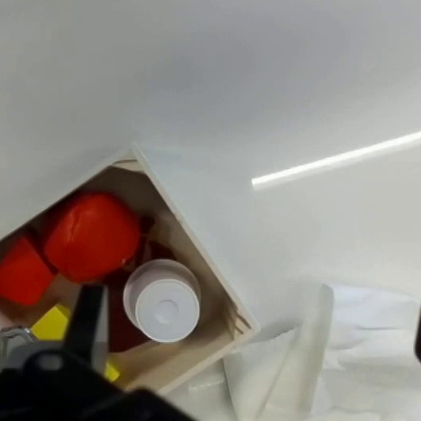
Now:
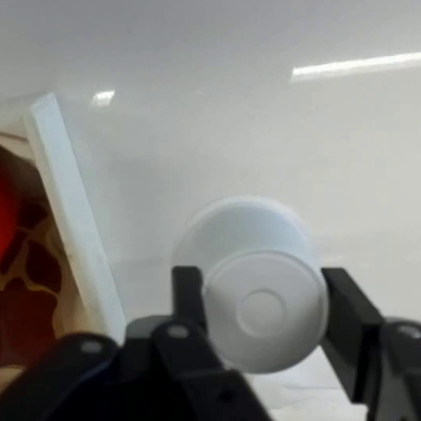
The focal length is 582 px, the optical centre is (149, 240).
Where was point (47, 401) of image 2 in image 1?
on the gripper
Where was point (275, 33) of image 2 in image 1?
[301, 112]
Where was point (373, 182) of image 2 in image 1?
[386, 194]
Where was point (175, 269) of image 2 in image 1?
on the gripper
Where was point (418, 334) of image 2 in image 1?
on the gripper
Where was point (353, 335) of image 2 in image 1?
on the gripper
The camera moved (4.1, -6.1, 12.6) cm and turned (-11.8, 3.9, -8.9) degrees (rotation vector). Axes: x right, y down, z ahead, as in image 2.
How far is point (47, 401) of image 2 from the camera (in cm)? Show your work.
Match in image 1: it moves with the camera, so can't triangulate
Estimated depth: about 10.2 cm
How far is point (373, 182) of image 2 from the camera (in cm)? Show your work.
Match in image 1: (386, 194)
Lens distortion: small
With the camera's turn undone = (386, 194) rotated by (11.8, -3.9, 8.9) degrees = (361, 108)
Disparity in y = 108 - 182 = -74 px
Pixels from centre = 108 - 240 = -132 px
Depth = (focal length * move down - pixels from centre * move ahead) / disparity = (582 * (-6.1) - (-132) * 12.6) / (-74) = (-3550.2 - (-1663.2)) / (-74) = -1887 / (-74) = 25.5 cm
